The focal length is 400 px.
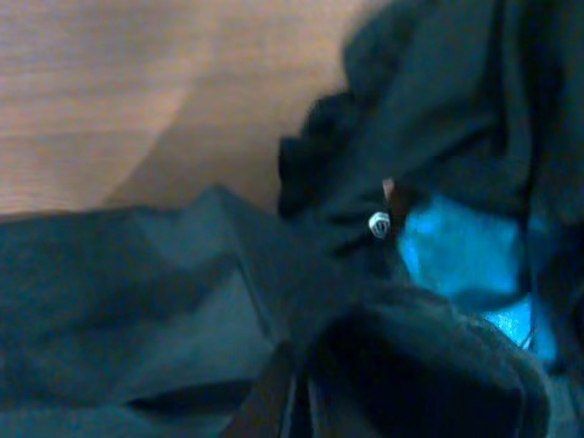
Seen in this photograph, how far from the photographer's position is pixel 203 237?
1.135 feet

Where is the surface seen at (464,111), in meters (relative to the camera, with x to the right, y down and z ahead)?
(0.111, -0.069, 0.250)

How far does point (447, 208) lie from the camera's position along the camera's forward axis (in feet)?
0.886

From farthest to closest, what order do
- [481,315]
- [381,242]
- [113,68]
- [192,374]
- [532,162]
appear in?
[113,68] → [192,374] → [381,242] → [481,315] → [532,162]

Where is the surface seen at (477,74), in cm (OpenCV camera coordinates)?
(12.0, -9.3, 25.0)

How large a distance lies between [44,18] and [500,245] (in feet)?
1.483

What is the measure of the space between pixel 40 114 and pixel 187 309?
0.241 metres

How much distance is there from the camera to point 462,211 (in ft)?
0.868

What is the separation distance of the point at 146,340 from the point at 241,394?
0.099m

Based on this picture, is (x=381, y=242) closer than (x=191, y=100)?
Yes

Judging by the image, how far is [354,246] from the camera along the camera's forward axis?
1.039ft

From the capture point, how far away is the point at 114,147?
0.371m

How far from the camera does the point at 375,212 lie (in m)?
0.311

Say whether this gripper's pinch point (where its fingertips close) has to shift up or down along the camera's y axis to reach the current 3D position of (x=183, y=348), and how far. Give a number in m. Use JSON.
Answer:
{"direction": "down", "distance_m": 0.078}

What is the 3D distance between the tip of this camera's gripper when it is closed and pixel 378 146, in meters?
0.200

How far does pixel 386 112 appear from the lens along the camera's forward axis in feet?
0.866

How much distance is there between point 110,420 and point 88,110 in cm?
28.4

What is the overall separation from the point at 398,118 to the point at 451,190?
6.0 centimetres

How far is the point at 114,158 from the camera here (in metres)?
0.371

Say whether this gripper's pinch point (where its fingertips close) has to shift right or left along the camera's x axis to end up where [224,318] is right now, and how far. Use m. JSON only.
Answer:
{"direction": "left", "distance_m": 0.059}

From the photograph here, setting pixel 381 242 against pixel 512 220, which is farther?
pixel 381 242

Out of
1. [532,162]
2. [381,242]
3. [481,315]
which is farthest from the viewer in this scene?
[381,242]

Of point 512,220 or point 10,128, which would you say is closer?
point 512,220

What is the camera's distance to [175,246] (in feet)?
1.164

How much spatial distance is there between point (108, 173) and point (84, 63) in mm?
108

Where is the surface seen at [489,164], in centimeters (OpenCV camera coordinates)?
(12.1, -3.3, 23.8)

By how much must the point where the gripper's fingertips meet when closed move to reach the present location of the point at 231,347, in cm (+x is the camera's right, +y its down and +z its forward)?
(-5.2, 7.4, 24.0)
